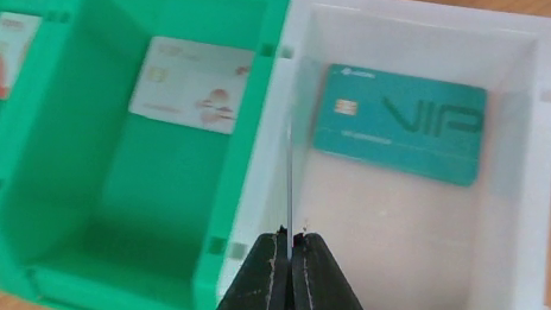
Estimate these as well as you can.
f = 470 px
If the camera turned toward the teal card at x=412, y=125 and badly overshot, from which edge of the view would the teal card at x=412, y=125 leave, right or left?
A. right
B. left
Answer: B
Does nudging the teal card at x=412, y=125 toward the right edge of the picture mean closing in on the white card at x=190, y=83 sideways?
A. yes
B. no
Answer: B
